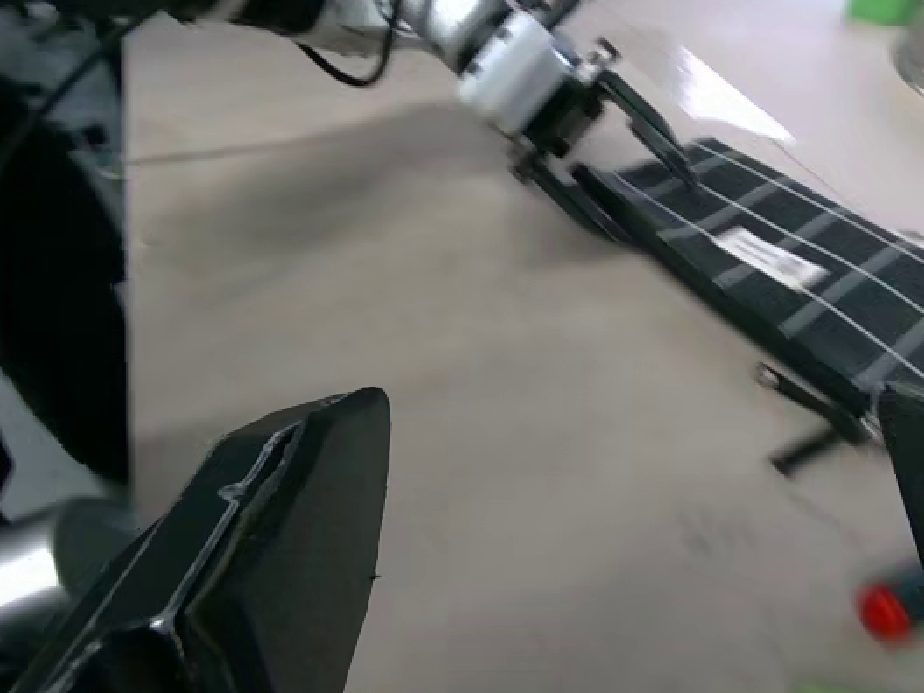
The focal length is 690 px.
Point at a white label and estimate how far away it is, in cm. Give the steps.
Pixel: (791, 272)
Opposite edges: (720, 235), (815, 283)
Apparent size = √((815 - 720)² + (283 - 235)²) = 106 px
True size ≈ 5.2 cm
Distance = focal length × true size / apparent size = 690 × 5.2 / 106 = 33.8 cm
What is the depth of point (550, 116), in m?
0.333
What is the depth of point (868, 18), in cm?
63.0
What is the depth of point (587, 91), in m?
0.331
